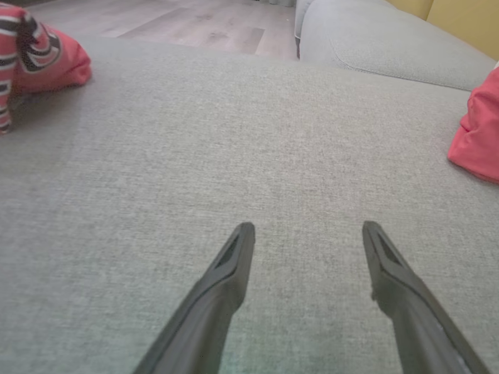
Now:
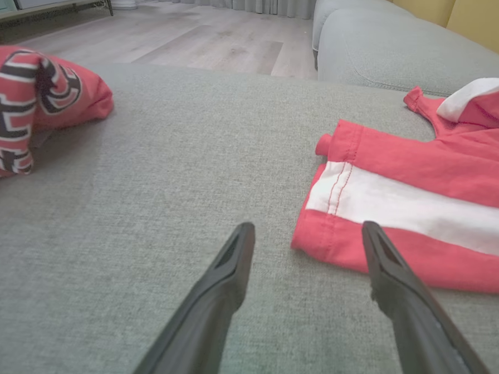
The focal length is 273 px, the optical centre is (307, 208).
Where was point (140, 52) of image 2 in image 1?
[114, 32]
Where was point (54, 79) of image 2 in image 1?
[35, 35]
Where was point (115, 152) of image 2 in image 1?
[95, 115]
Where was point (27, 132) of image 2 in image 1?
[7, 87]
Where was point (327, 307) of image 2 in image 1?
[303, 252]
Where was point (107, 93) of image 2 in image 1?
[86, 59]
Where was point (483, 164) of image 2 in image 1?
moved
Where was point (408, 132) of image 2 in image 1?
[383, 108]
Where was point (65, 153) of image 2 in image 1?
[44, 115]
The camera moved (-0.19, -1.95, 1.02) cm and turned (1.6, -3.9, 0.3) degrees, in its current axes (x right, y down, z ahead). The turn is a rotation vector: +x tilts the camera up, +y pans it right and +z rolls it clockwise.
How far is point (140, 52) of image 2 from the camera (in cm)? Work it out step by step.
In image 1: (114, 32)
Lens distortion: too large to triangulate
Depth by eye ≈ 152.6 cm
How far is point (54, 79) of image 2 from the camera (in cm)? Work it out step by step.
In image 1: (35, 35)
Lens distortion: too large to triangulate
Depth by eye ≈ 13.4 cm
